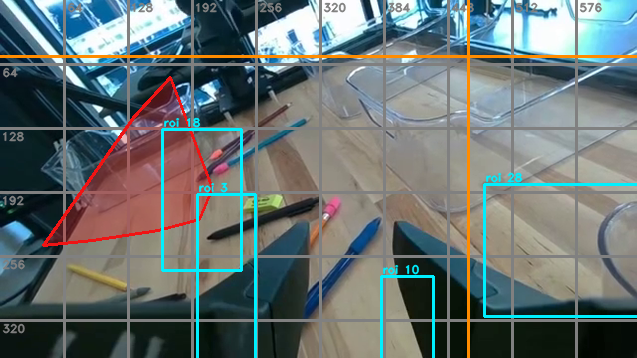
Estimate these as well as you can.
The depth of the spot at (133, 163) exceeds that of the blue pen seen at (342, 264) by two hundred fifty-nine millimetres.
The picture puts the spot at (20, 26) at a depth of two thousand two hundred sixty-five millimetres.
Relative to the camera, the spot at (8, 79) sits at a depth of five hundred sixty millimetres.
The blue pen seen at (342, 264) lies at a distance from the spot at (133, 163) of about four hundred forty millimetres.
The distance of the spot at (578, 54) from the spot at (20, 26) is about three thousand two hundred thirty-eight millimetres.
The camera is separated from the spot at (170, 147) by five hundred fifty millimetres.
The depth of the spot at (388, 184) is three hundred fifty-one millimetres.
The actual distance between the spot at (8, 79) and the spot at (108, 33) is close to two thousand seven hundred sixty-five millimetres.
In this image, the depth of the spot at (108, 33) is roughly two thousand seven hundred forty-two millimetres.
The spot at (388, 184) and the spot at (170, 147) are three hundred ninety-four millimetres apart.
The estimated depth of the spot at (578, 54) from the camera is three hundred ninety-four millimetres.
